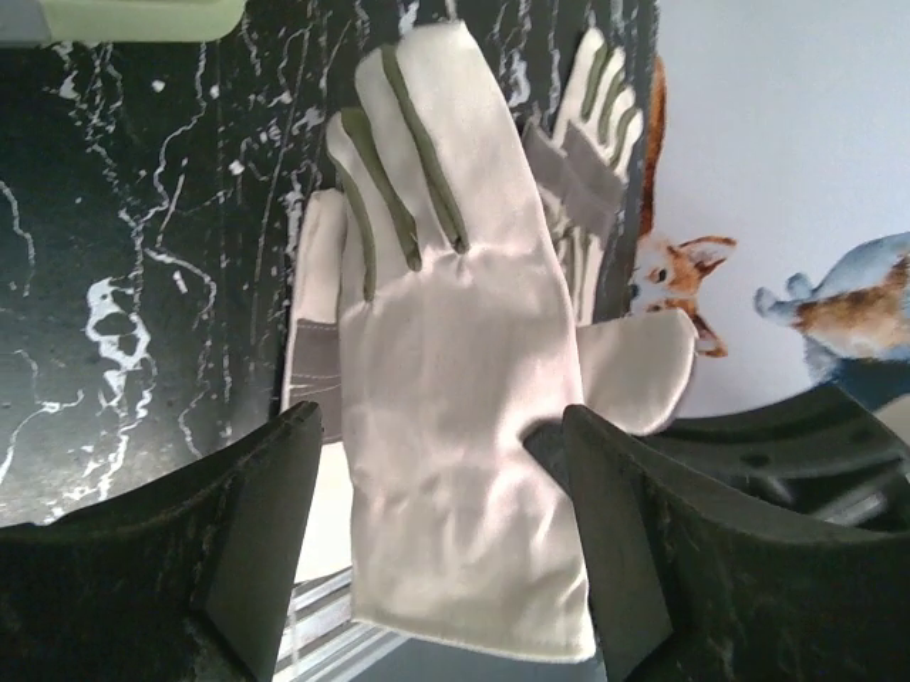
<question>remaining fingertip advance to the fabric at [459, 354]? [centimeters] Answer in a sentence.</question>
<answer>In the pointing direction, the distance still to close between the jaws and the fabric at [459, 354] is 6.0cm.</answer>
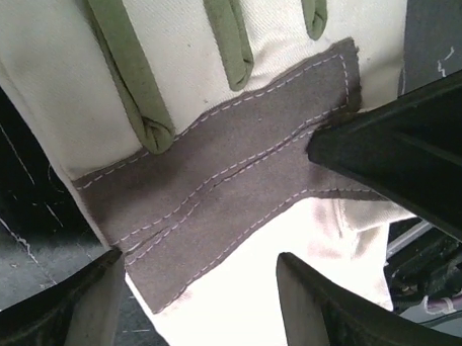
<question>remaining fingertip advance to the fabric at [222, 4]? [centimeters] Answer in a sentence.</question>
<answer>In the pointing direction, the distance still to close between the jaws and the fabric at [222, 4] is 3.5cm.</answer>
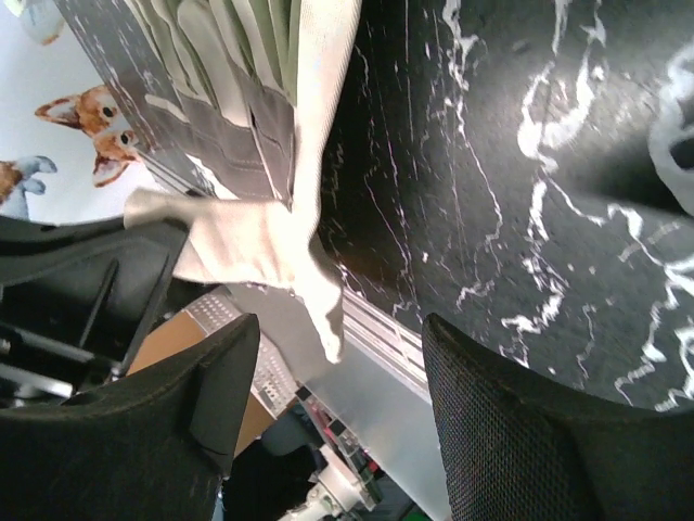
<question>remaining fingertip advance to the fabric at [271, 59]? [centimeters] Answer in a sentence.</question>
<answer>In the pointing direction, the distance still to close between the jaws and the fabric at [271, 59] is 12.9cm.</answer>
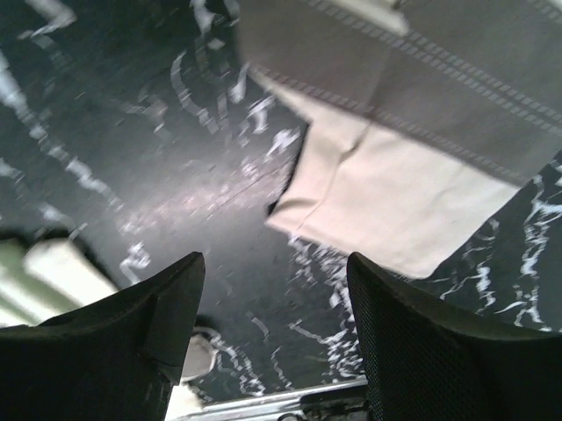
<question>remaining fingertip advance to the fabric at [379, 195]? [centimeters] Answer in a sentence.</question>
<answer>In the pointing direction, the distance still to close between the jaws and the fabric at [379, 195] is 6.0cm.</answer>
